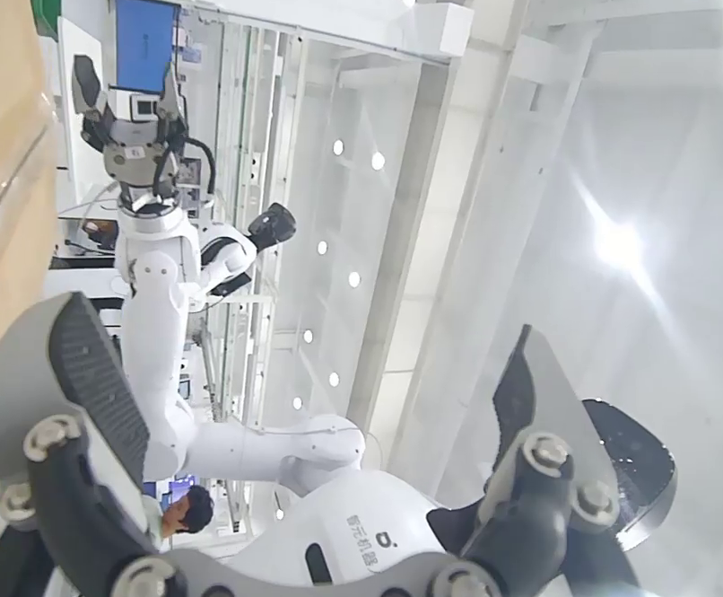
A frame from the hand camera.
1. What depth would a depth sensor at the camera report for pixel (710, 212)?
368 centimeters
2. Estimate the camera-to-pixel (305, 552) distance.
47 centimeters
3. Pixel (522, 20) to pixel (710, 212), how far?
274 centimeters
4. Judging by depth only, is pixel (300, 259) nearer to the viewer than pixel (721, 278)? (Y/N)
N
